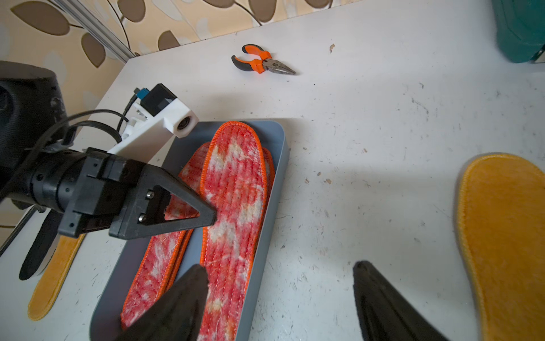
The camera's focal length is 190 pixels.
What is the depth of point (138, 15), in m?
0.518
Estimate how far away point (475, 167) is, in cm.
18.2
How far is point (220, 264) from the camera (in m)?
0.200
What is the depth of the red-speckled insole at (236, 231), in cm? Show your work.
Physical size ≈ 6.4 cm
Endpoints: (203, 231), (259, 231)
Apparent size = 259 - 203 = 56 px
Distance = focal length · physical size / apparent size = 190 · 6.4 / 56 = 21.7 cm
